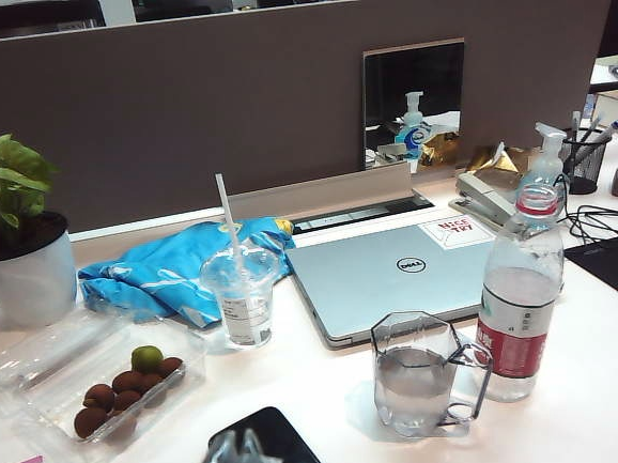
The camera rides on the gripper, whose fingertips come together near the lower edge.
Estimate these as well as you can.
Query: How far laterally do the gripper fingers have to travel to be aligned with the mug at column 420, row 374? Reply in plain English.
Result: It comes to 125 millimetres to the right.
Query: How far must I push the gripper forward so the fingertips line up with the mug at column 420, row 374? Reply in plain English.
Result: I'd say 258 millimetres.
Query: How far laterally do the gripper fingers have to travel to be aligned with the bottle at column 521, row 290? Reply in plain English.
Result: Probably 218 millimetres to the right.
Query: In gripper-forward terms, how far away is the bottle at column 521, row 290 from the tips? Reply in plain English.
Result: Estimated 305 millimetres.
